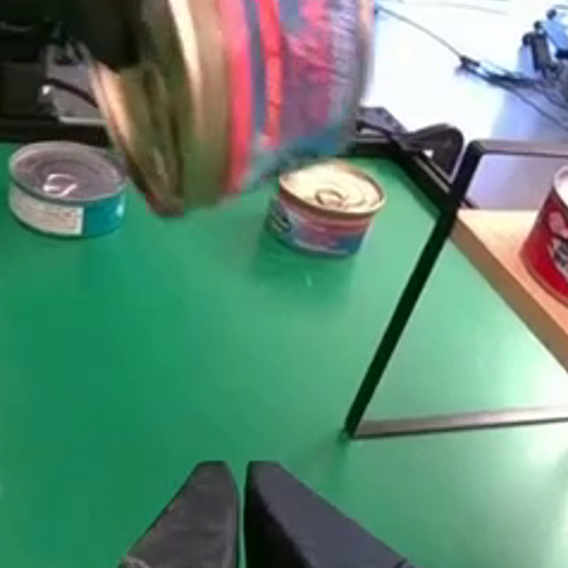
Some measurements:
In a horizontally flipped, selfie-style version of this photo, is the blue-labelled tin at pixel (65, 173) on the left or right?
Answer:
right
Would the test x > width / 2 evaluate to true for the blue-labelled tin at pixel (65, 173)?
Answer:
no
